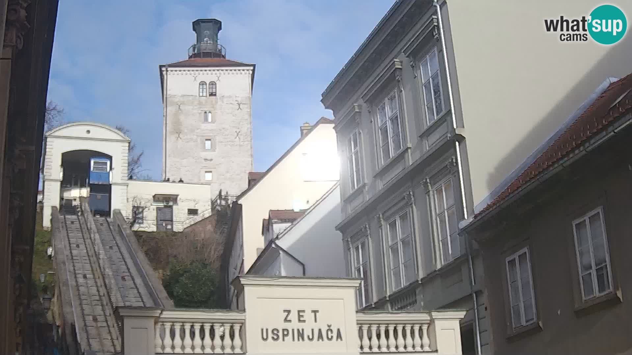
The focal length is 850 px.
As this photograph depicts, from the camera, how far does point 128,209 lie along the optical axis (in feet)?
208

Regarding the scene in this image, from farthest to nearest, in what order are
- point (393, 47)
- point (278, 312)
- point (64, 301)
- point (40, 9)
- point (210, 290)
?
1. point (210, 290)
2. point (64, 301)
3. point (393, 47)
4. point (278, 312)
5. point (40, 9)

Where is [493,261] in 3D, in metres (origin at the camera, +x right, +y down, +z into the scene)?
(3.71, 1.75, 17.75)

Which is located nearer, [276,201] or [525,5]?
[525,5]

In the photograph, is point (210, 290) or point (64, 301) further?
point (210, 290)

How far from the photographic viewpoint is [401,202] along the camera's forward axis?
22.2m

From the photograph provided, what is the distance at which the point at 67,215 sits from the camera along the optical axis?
44.6 m

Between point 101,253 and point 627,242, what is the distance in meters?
26.1

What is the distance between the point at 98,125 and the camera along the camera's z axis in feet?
204

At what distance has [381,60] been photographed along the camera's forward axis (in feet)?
78.0

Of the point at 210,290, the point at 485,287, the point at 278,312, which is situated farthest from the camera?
the point at 210,290

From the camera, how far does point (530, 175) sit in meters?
16.6

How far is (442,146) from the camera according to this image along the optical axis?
1969cm

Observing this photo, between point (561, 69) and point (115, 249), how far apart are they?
2334 centimetres

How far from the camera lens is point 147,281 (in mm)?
30953

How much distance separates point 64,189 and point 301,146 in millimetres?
24618

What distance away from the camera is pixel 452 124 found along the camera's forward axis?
1938 cm

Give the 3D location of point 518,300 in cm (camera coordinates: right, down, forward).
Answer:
(403, 245, 1694)

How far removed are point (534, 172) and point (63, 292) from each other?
18.1 metres

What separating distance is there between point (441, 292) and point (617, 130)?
7.60m

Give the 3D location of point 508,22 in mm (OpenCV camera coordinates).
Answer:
(4613, -3721, 20391)

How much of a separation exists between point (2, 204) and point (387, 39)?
13.2 m

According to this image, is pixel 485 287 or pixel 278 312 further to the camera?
pixel 485 287
